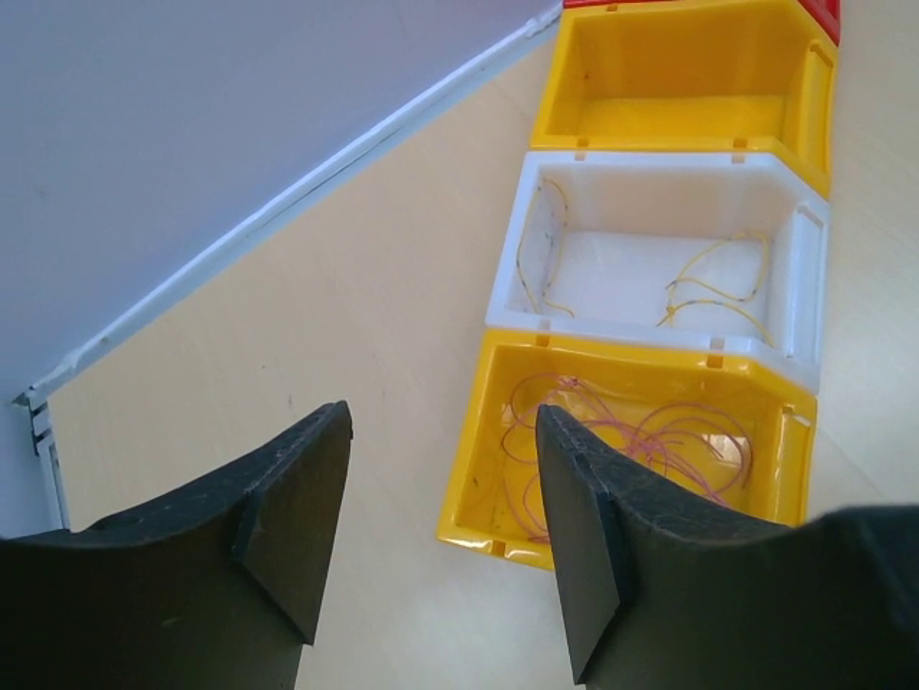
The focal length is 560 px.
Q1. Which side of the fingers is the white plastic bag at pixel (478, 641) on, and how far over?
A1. not found

